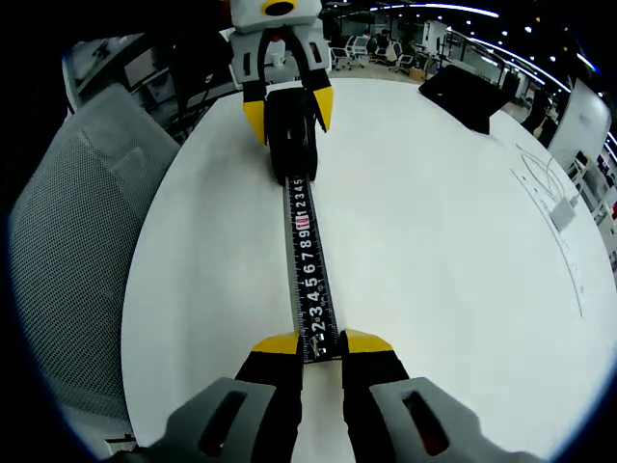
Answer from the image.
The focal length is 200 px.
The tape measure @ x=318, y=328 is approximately 24 millimeters in width.
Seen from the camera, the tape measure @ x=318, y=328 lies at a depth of 117 millimeters.
